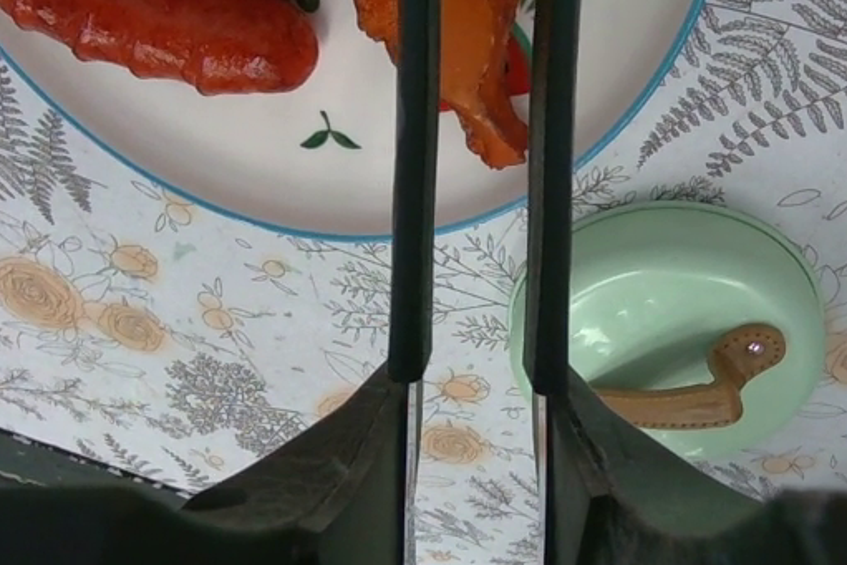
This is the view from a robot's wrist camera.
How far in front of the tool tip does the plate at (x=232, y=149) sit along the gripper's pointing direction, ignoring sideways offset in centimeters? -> Close to 9.3 centimeters.
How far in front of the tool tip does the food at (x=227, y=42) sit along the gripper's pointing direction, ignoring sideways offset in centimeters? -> Close to 7.7 centimeters.
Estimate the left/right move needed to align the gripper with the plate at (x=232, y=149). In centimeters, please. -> That's 7.8 centimeters to the left.
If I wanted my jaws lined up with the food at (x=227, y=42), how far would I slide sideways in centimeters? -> Roughly 6.3 centimeters to the left.
